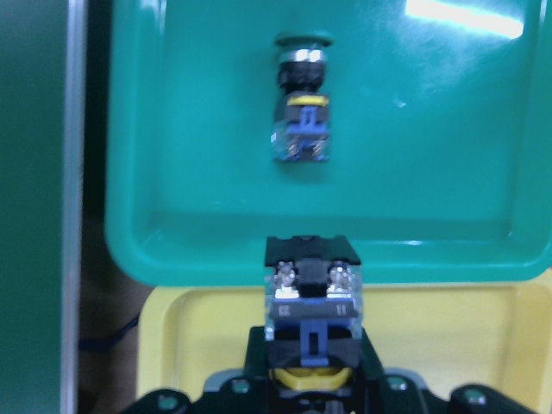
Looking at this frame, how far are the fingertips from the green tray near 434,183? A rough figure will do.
Close to 19 centimeters.

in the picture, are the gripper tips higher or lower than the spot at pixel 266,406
The gripper tips are higher in the picture.

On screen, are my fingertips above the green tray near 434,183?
No.

